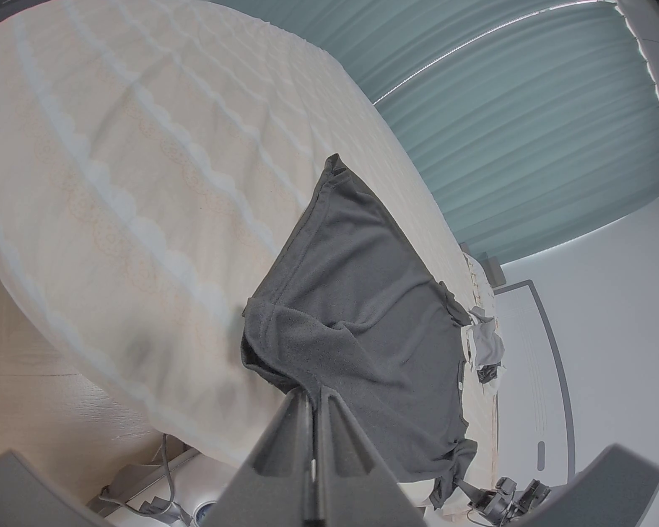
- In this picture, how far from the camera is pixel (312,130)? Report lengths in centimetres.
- 31.9 cm
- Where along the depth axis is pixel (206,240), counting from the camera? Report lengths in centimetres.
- 13.6 cm
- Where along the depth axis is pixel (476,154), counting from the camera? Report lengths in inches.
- 51.3 in
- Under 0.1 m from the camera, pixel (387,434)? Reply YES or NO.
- NO
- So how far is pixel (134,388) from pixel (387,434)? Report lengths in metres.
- 0.245 m
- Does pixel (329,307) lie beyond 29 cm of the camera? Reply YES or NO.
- NO
